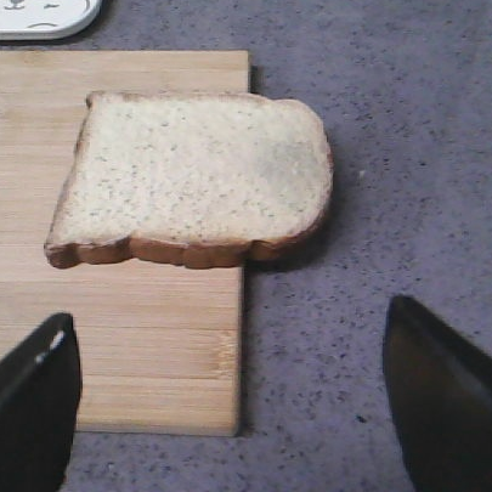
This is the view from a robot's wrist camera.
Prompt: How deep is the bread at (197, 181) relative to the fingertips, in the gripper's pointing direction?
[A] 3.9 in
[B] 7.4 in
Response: [B]

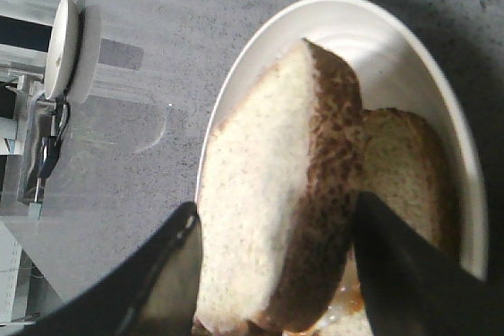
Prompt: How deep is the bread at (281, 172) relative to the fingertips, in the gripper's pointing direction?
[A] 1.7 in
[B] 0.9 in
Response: [B]

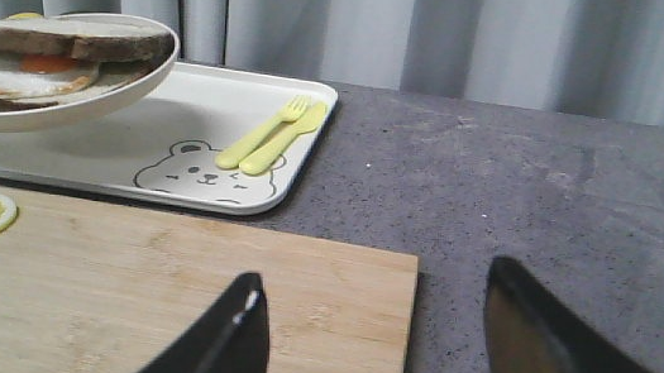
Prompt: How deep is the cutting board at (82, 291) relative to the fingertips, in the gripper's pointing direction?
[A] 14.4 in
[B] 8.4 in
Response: [B]

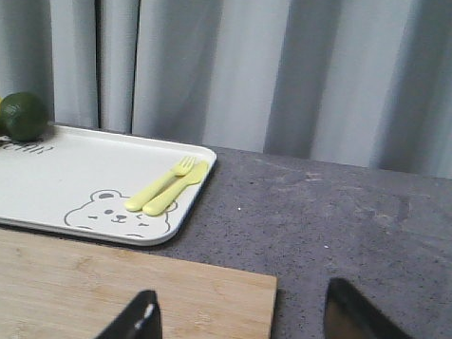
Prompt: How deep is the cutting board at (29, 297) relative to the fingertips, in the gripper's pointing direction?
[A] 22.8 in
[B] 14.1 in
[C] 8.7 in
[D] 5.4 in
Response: [C]

